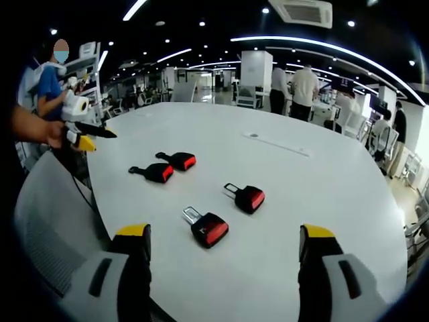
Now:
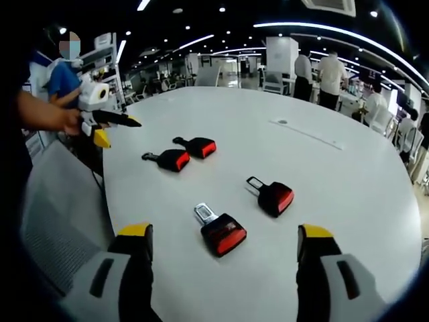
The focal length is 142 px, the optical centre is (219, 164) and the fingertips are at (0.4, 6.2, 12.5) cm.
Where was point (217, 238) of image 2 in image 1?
[204, 233]
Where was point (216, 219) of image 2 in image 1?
[202, 218]
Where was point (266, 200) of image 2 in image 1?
[241, 201]
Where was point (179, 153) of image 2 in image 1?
[164, 167]
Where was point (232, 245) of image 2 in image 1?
[218, 237]
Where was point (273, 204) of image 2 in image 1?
[248, 204]
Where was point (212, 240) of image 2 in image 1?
[201, 235]
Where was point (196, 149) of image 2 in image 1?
[178, 162]
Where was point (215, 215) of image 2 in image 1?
[201, 214]
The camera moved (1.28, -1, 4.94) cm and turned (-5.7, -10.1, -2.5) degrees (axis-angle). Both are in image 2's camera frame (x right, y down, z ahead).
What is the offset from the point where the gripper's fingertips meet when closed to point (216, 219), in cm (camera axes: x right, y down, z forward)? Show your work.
Same point in image 1: (202, 218)
Lens distortion: small
With the camera's turn undone = (202, 218) rotated by (5.7, 10.1, 2.5) degrees = (225, 202)
Parallax in y = 202 − 219 = -17 px
Pixels from centre = 202 − 164 = 38 px
Depth = (focal length × move down − pixels from centre × move ahead) ÷ parallax = (142 × (-1) − 38 × 4.94) ÷ (-17) = (-142 − 187.72) ÷ (-17) = -329.72 ÷ (-17) = 19.4 cm
Right of the camera ≈ -0.5 cm
Down from the camera ≈ 8.0 cm
From the fingertips = (right, down, depth) − fingertips = (-0.5, 8.0, 19.4) − (0.4, 6.2, 12.5) = (-0.9, 1.8, 6.9) cm
If I closed now, would that point be between the fingertips? no
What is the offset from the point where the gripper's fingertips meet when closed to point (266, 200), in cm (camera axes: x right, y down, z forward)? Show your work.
Same point in image 1: (241, 201)
Lens distortion: too large to triangulate
Depth by eye ≈ 20.9 cm
Right of the camera ≈ 7.4 cm
Down from the camera ≈ 5.8 cm
From the fingertips = (right, down, depth) − fingertips = (7.4, 5.8, 20.9) − (0.4, 6.2, 12.5) = (7.0, -0.4, 8.4) cm
If I closed now, would that point be between the fingertips? no
